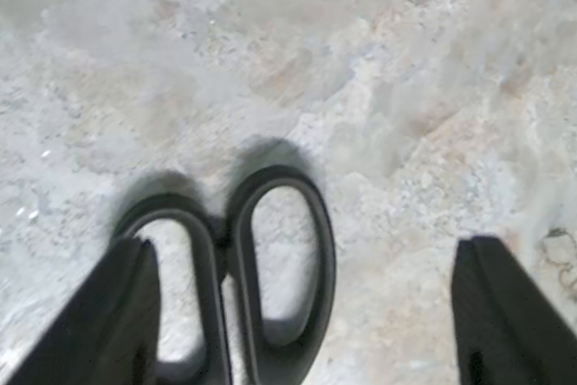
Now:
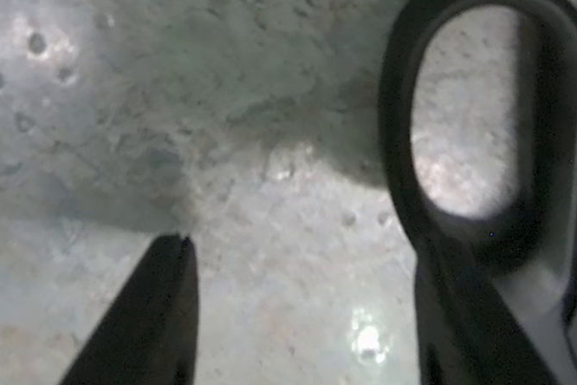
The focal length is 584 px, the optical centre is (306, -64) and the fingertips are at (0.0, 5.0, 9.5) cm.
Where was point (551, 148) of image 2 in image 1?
[206, 306]
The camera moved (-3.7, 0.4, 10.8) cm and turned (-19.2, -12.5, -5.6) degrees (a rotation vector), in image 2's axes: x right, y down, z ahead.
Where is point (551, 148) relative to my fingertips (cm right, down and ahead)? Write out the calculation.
Match in image 1: (206, 306)
Lens distortion: small
Without the rotation = (206, 306) rotated by (19.2, 12.5, 5.6) degrees = (318, 65)
Disparity in x = 318 - 551 = -233 px
Pixels from centre = 318 - 306 = 12 px
Depth = (focal length × move right - pixels from centre × move ahead) / disparity = (584 × (-3.7) - 12 × 10.8) / (-233) = (-2160.8 - 129.6) / (-233) = -2290.4 / (-233) = 9.8 cm
Right of the camera ≈ 4.1 cm
Down from the camera ≈ 3.3 cm
Offset = (right, down, depth) - fingertips = (4.1, 3.3, 9.8) - (0.0, 5.0, 9.5) = (4.1, -1.7, 0.3) cm
Between the fingers? maybe
